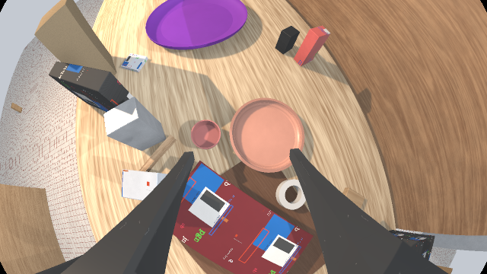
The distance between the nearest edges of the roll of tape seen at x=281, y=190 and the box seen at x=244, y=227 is 1.7 cm.
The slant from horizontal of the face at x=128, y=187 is 0°.
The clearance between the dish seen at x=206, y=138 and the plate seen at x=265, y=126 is 1.5 cm.
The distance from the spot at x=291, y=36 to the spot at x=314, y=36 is 5.6 cm.
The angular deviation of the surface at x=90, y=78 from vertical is 90°.
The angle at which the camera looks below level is 74°.
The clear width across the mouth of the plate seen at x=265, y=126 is 12.9 cm.
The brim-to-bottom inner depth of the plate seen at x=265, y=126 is 1.3 cm.
